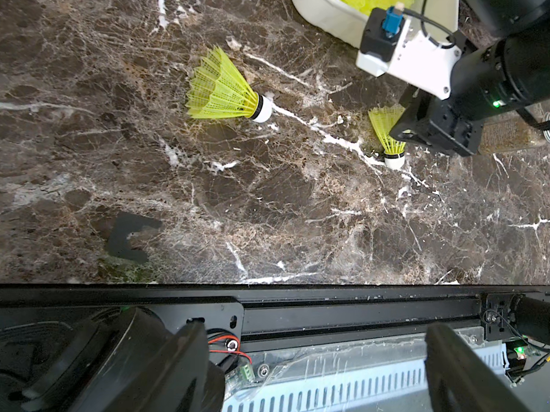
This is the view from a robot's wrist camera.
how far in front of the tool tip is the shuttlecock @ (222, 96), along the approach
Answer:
approx. 197 millimeters
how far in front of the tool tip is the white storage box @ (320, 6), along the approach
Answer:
approx. 308 millimeters
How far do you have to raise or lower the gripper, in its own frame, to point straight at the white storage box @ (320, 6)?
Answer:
87 millimeters up
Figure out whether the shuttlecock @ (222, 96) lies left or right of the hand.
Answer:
left
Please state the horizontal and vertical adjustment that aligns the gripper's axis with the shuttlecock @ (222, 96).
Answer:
80 millimeters left and 22 millimeters up
